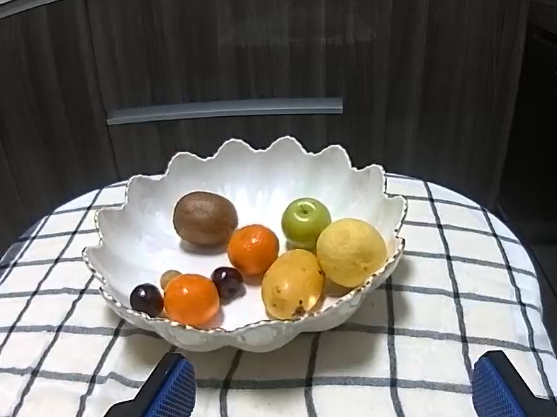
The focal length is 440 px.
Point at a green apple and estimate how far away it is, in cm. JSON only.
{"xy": [305, 223], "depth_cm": 39.8}
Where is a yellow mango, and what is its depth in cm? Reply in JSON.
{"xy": [293, 284], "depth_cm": 33.6}
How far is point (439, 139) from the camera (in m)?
1.008
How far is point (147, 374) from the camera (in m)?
0.309
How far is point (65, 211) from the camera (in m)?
0.500
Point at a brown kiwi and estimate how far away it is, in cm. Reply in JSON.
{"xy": [204, 219], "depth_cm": 40.3}
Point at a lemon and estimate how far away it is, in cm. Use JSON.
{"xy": [351, 253], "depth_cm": 33.1}
